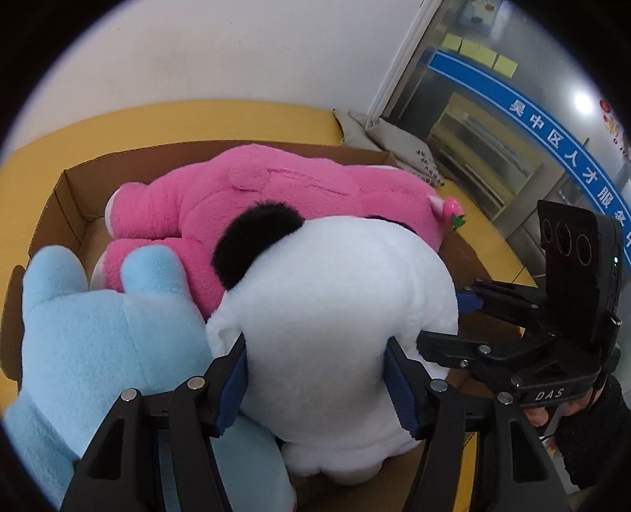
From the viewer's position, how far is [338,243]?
11.0cm

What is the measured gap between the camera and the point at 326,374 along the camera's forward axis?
0.102m

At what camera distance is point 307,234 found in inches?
4.46

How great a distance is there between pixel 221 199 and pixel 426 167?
0.601 metres

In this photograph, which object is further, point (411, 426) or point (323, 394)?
point (323, 394)

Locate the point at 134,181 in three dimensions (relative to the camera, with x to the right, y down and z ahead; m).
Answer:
(-0.193, -0.095, 0.189)

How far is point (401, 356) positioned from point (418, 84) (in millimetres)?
1110

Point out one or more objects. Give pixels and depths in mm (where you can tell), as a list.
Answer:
- blue plush (87, 335)
- pink plush (284, 197)
- white plush (335, 315): 100 mm
- cardboard box (59, 197)

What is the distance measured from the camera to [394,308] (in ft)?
0.346

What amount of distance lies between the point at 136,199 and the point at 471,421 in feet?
0.873

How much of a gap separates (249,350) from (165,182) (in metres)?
0.164

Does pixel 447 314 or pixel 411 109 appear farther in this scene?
pixel 411 109

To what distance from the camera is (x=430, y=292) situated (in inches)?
4.68

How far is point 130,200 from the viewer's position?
16.4 centimetres

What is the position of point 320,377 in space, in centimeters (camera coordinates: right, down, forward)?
(0.1, 4.7, 10.2)

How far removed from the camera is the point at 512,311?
0.147 metres

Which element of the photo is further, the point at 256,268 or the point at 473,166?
the point at 473,166

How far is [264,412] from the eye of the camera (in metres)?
0.111
